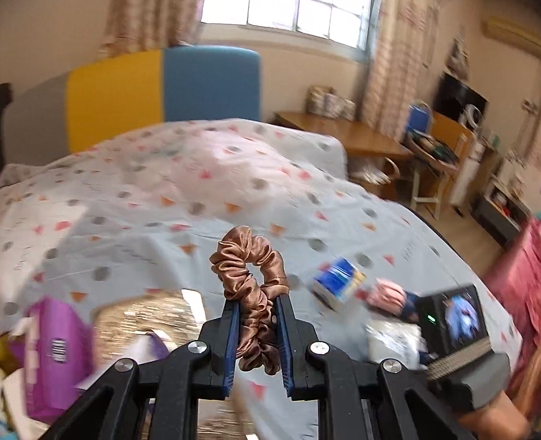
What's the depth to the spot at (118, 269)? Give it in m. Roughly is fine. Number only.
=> 0.33
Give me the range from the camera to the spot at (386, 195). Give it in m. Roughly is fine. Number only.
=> 1.16
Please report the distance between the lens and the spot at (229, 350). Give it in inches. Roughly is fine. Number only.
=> 3
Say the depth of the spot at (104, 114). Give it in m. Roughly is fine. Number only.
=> 0.65
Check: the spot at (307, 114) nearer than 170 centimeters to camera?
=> Yes
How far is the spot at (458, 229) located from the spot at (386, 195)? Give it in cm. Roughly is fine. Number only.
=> 110
